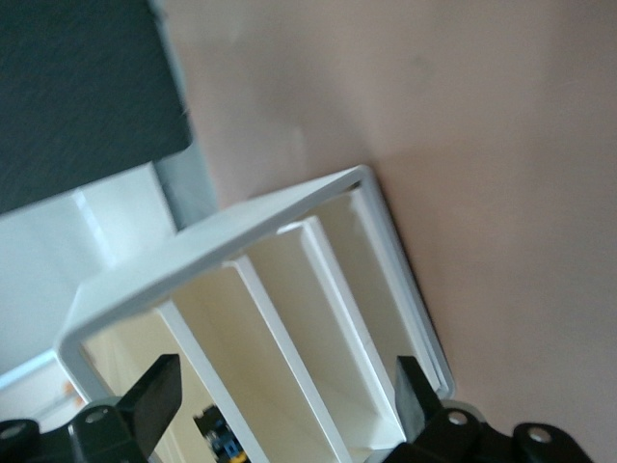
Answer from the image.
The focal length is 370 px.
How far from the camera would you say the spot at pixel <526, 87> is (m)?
0.231 metres
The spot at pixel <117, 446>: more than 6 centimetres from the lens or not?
yes
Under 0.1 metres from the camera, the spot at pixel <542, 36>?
no
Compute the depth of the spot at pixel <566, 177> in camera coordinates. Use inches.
9.3 inches
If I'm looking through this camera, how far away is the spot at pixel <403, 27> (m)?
0.278 metres
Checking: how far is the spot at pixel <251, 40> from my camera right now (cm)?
43.6 centimetres
